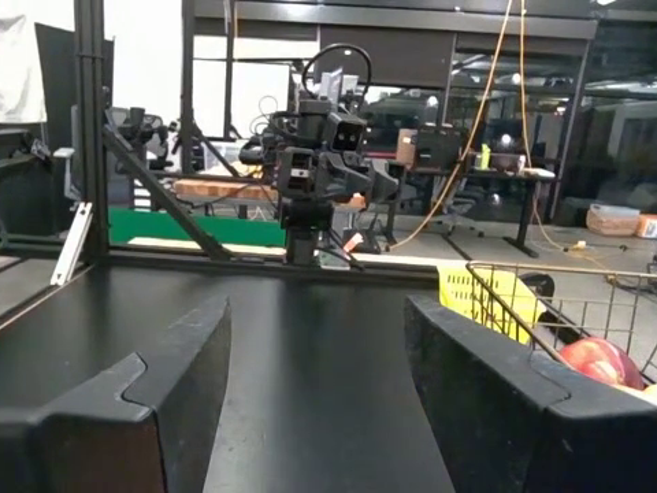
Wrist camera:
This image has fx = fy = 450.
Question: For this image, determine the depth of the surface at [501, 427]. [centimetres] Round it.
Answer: It's roughly 7 centimetres from the lens.

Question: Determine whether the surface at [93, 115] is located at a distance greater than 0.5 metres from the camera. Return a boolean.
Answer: True

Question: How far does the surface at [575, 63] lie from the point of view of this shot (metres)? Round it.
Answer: The surface at [575, 63] sits about 4.52 metres away.

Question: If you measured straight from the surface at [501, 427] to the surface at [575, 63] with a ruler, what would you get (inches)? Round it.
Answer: That's roughly 210 inches.

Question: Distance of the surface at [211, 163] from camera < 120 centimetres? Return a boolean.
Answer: False

